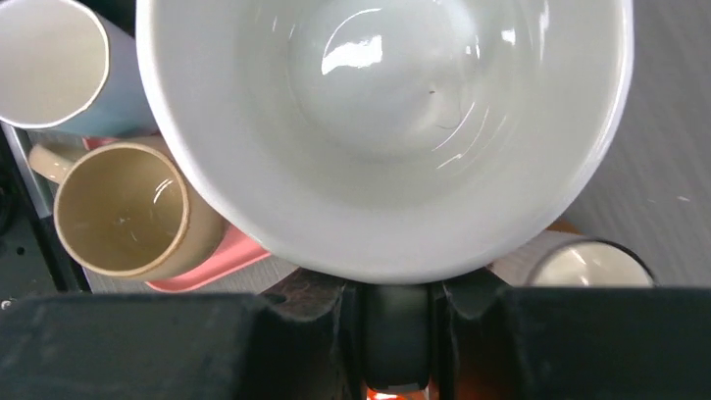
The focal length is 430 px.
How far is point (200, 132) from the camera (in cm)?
8.1
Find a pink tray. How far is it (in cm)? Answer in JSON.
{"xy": [239, 252], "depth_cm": 35.1}
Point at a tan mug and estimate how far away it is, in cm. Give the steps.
Pixel: (141, 228)
Opposite edges: (123, 141), (133, 278)
Size in pixels = sqrt((133 - 123)**2 + (278 - 141)**2) = 137 px
Actual size ~ 8.7 cm
Depth = focal length * actual size / size in pixels = 430 * 8.7 / 137 = 27.3 cm
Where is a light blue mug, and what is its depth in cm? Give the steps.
Pixel: (70, 86)
Opposite edges: (76, 2), (76, 133)
Size in pixels = 133 - 2 = 131 px
Actual size ~ 7.9 cm
Depth = focal length * actual size / size in pixels = 430 * 7.9 / 131 = 25.9 cm
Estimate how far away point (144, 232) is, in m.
0.300
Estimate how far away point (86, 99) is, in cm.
25.2
